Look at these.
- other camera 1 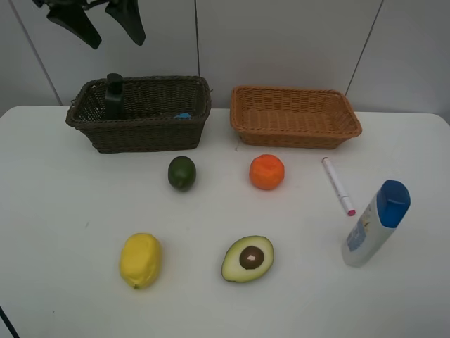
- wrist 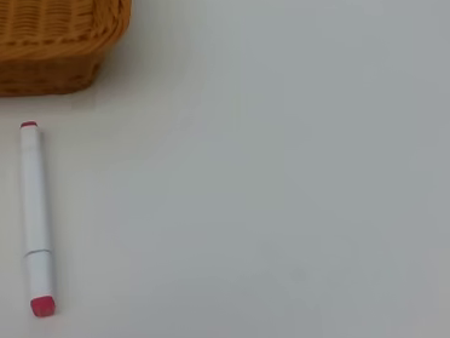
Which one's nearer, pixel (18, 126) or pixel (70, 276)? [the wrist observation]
Pixel (70, 276), I think.
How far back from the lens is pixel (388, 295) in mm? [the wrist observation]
Pixel (388, 295) sits about 431 millimeters away.
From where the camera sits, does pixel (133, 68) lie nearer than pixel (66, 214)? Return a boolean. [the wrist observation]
False
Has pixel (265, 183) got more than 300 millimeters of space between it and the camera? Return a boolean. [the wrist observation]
True
